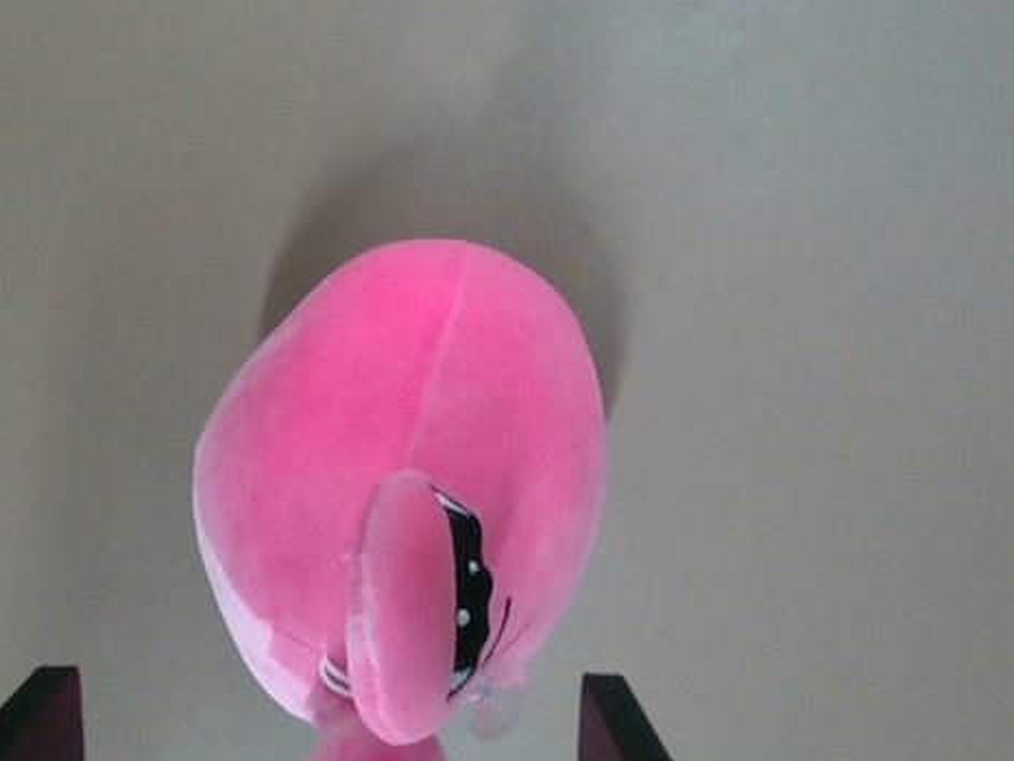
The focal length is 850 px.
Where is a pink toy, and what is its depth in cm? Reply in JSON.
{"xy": [400, 463], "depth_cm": 23.6}
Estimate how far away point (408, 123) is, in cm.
33.1
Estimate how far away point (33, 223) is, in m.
0.379
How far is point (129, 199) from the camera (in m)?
0.366
